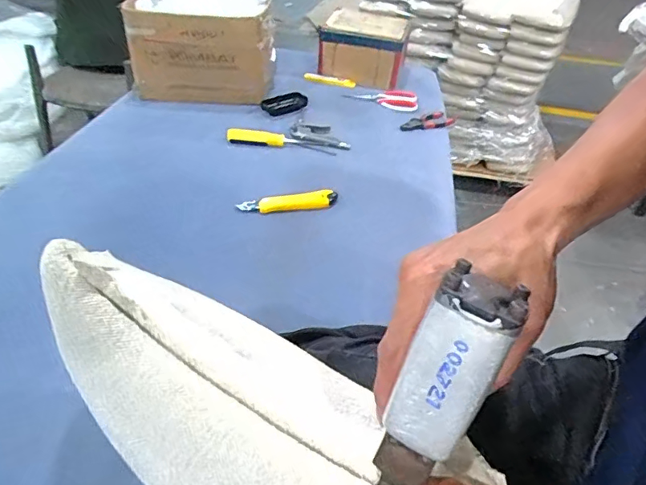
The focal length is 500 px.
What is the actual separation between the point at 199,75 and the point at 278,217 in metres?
0.510

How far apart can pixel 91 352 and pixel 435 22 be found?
6.899 feet

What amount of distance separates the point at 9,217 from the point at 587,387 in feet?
2.700

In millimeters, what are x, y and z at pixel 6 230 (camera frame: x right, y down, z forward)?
(-491, -19, 773)

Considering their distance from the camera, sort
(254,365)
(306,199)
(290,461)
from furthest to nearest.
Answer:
(306,199)
(254,365)
(290,461)

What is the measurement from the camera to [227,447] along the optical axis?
1.005ft

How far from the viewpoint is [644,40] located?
212.5cm

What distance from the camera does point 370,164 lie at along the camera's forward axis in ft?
3.332

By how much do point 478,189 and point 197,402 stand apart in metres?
2.156

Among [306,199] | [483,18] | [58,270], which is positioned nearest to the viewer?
[58,270]

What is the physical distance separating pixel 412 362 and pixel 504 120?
217.0 cm

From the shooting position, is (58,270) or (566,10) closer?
(58,270)

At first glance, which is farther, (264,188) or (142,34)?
(142,34)

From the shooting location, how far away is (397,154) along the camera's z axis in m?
1.050

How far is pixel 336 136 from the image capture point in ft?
3.456

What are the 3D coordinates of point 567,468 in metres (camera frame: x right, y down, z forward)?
(0.185, 0.171, 0.374)

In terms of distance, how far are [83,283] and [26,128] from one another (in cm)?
229.1

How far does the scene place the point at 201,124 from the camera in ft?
3.496

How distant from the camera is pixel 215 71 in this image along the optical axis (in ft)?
3.791

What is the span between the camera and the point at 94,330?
1.198 feet

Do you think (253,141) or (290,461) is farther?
(253,141)

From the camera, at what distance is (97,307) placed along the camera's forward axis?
0.363 meters

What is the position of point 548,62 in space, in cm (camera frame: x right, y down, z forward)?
(87.5, -69.9, 192.5)
